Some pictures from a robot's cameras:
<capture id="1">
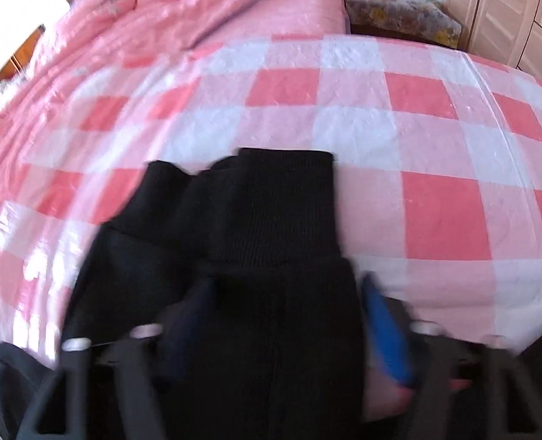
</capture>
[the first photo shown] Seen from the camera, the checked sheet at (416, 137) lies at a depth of 15 centimeters.
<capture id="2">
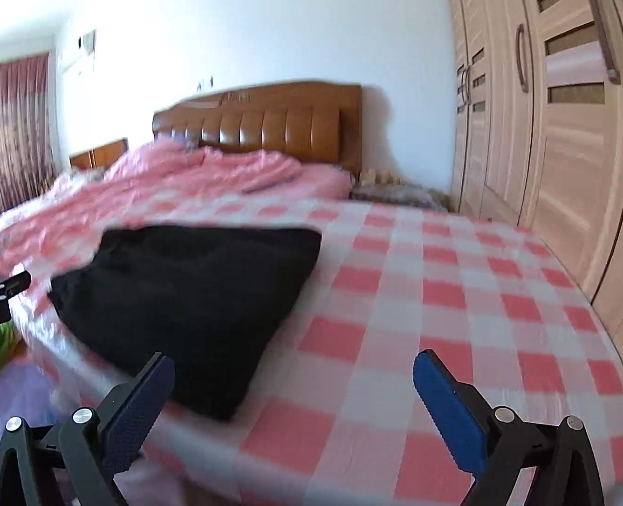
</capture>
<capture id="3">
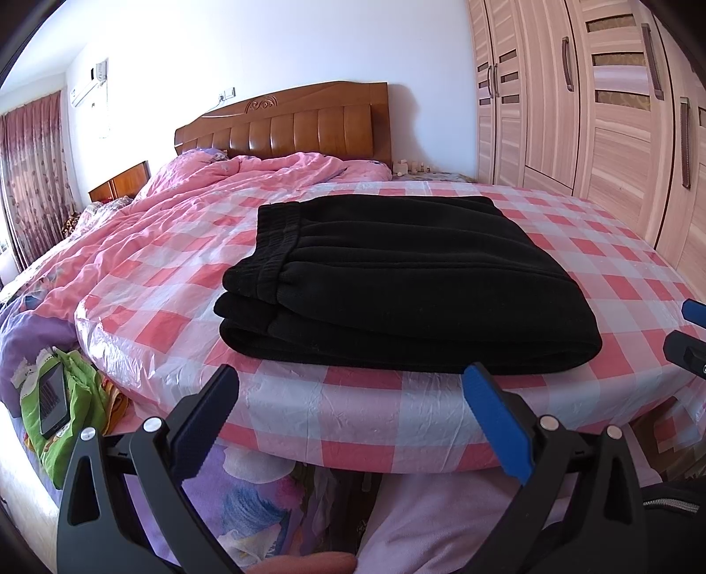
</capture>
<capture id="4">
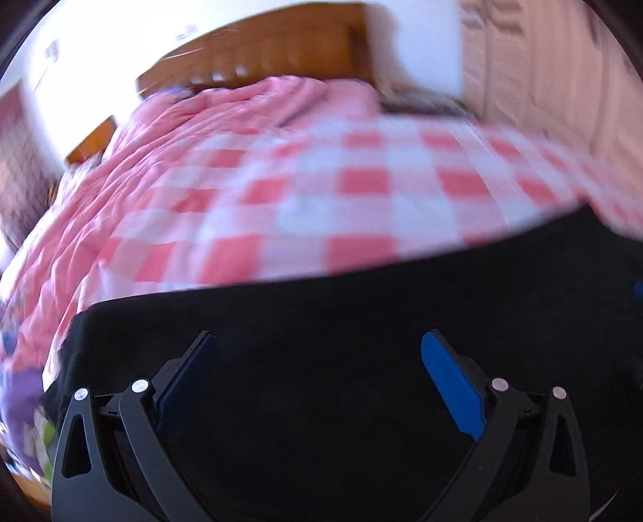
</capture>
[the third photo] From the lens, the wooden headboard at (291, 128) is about 155 centimeters away.
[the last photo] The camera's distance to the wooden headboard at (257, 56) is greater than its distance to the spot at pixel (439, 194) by 83 centimeters.
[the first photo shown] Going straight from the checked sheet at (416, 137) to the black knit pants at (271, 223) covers 11 centimeters.
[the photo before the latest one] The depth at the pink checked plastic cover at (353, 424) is 17 centimeters.
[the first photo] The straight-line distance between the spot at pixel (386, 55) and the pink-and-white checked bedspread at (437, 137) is 11 centimeters.
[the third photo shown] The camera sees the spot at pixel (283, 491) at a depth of 20 centimeters.
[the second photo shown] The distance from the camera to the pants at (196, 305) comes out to 22 centimeters.
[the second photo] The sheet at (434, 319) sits 29 centimeters from the camera.
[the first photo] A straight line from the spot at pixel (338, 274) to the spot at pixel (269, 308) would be 4 centimeters long.
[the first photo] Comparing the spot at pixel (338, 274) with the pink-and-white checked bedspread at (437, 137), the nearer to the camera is the spot at pixel (338, 274).
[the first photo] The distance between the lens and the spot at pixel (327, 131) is 16 centimeters.
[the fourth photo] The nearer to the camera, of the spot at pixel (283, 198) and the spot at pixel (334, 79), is the spot at pixel (283, 198).
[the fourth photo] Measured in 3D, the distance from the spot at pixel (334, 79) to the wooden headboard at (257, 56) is 50 centimeters.
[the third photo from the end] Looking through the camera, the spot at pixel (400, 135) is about 167 centimeters away.
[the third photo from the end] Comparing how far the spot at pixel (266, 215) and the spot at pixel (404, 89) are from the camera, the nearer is the spot at pixel (266, 215).
